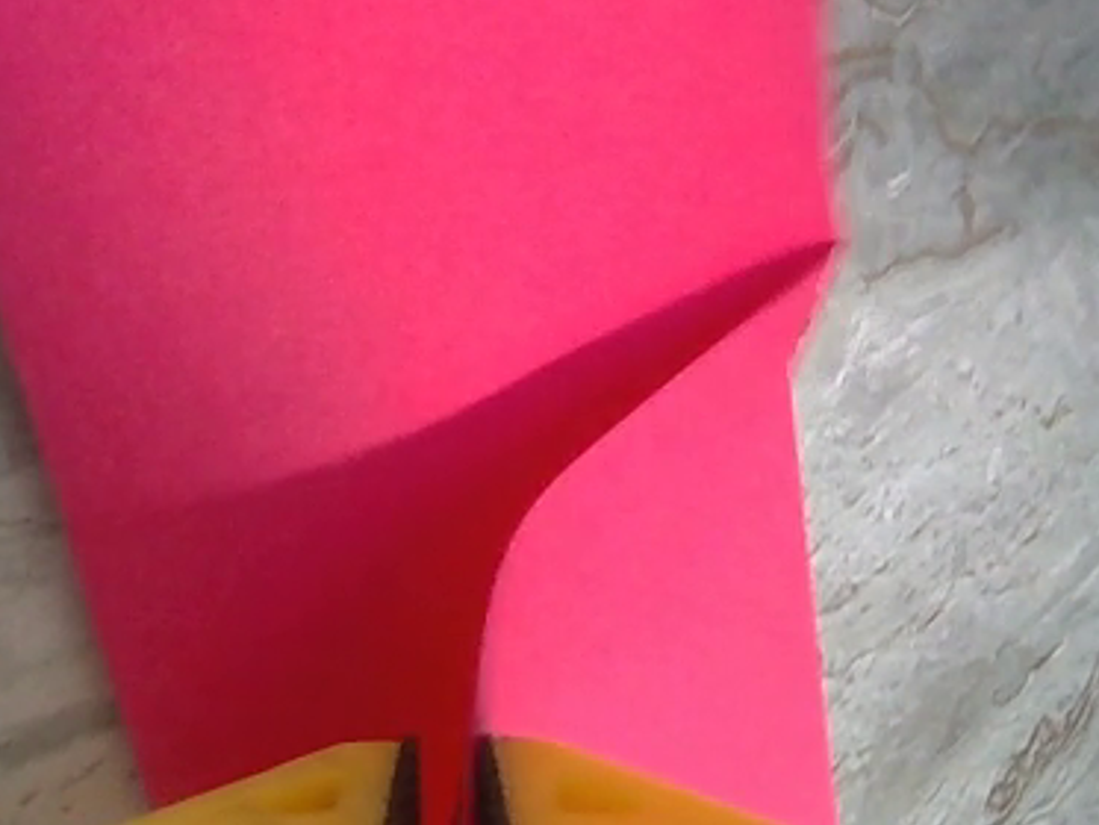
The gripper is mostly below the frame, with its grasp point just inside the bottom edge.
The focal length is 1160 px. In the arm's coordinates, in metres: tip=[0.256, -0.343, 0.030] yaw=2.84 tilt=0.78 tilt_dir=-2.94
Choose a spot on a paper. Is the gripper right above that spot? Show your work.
Paper: at (360, 4)
Where the gripper would land: (335, 741)
Gap right in the image ≈ 0.003 m
Gap up in the image ≈ 0.066 m
Image right, in the arm's axes = (cos(yaw), sin(yaw)) = (cos(2.84), sin(2.84)) = (-0.955, 0.297)
Image up, in the arm's axes = (-sin(yaw), cos(yaw)) = (-0.297, -0.955)
Move = gap right × image right + gap up × image up = 0.003 × (-0.955, 0.297) + 0.066 × (-0.297, -0.955) = (-0.022, -0.062) m
New position = tip + move = (0.256, -0.343) + (-0.022, -0.062) = (0.234, -0.405) m
Distance to move = √((-0.022)² + (-0.062)²) = 0.066 m
Lined up (within 0.02 m)? 0.066 ≥ 0.02, so no
